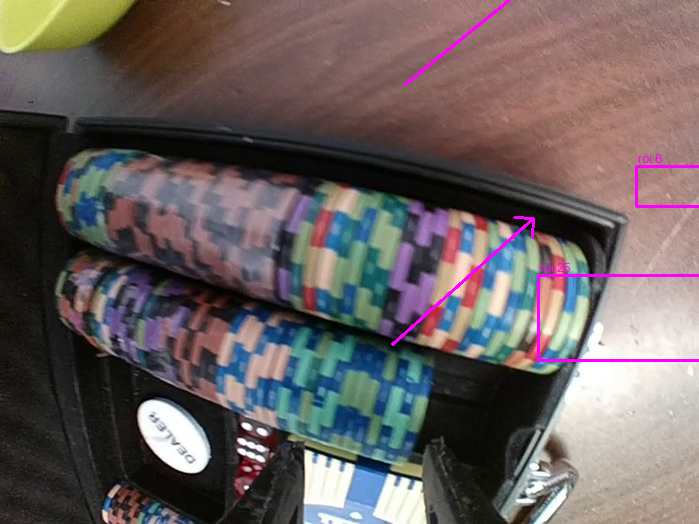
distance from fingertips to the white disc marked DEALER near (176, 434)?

Roughly 123 mm

